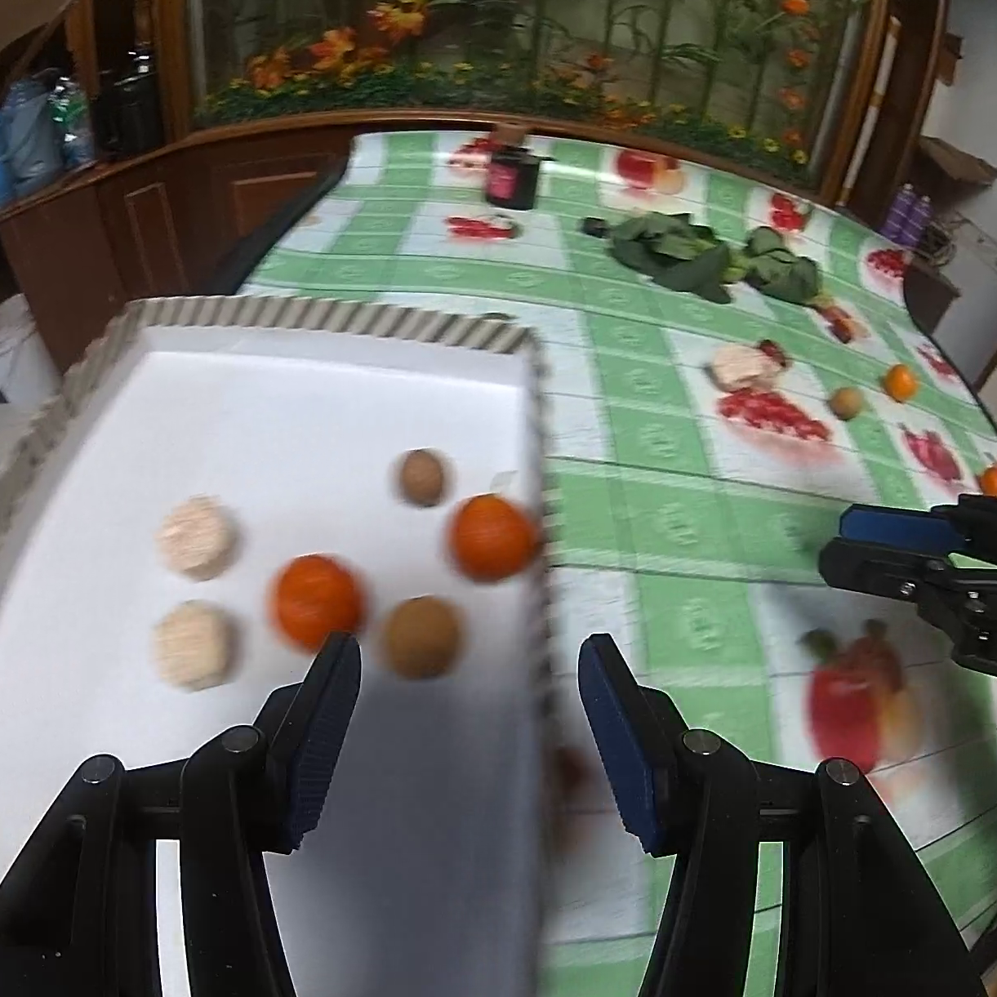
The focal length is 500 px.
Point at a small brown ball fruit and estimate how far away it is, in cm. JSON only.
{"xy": [421, 631], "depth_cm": 15.3}
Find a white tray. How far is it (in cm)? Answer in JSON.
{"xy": [407, 904], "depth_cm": 11.9}
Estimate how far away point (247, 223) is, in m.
1.09
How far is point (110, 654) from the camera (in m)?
0.15
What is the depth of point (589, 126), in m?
0.93
